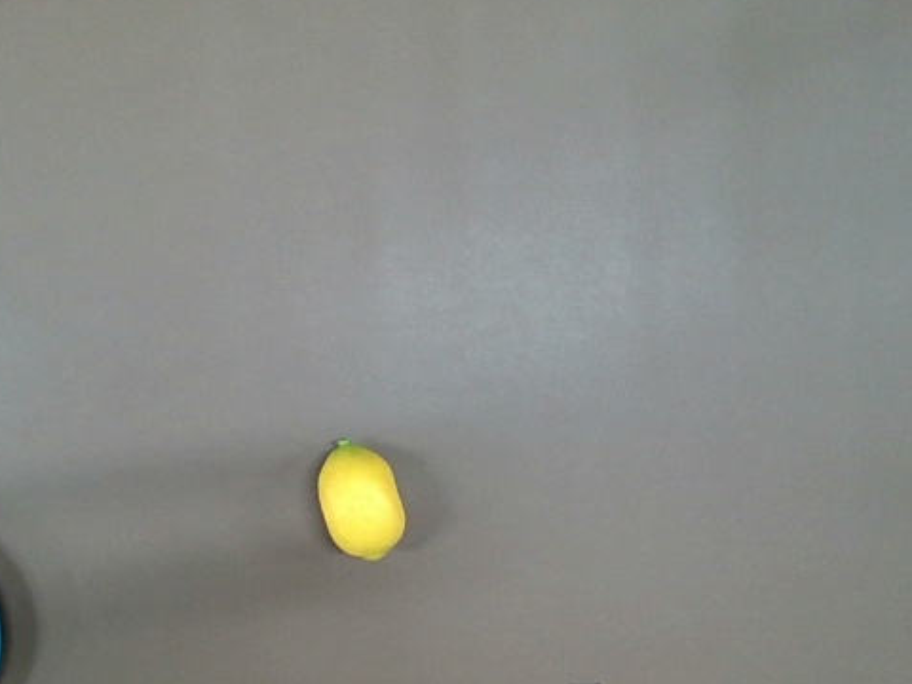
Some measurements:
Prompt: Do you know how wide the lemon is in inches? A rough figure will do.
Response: 2 inches

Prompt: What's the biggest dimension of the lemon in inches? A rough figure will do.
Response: 4 inches

